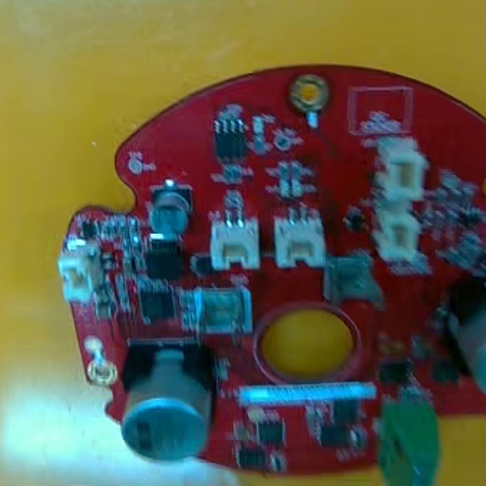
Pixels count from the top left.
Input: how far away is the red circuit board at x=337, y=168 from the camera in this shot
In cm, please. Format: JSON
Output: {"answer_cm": 9.4}
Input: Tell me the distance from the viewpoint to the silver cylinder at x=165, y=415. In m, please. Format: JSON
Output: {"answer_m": 0.099}
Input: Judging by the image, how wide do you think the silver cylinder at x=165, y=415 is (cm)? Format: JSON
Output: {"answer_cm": 1.5}
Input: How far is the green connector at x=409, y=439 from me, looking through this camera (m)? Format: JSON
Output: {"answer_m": 0.111}
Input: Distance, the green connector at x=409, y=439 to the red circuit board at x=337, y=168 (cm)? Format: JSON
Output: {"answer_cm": 5.7}
